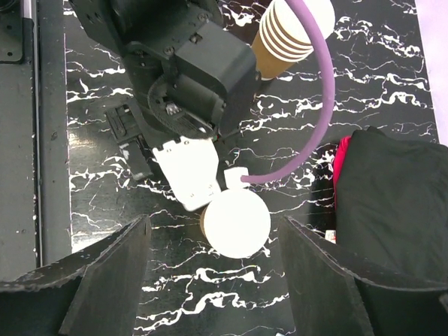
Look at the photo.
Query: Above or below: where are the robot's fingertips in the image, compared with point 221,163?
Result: below
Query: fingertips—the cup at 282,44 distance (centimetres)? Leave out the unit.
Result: 33.5
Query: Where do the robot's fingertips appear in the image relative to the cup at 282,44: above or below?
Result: below
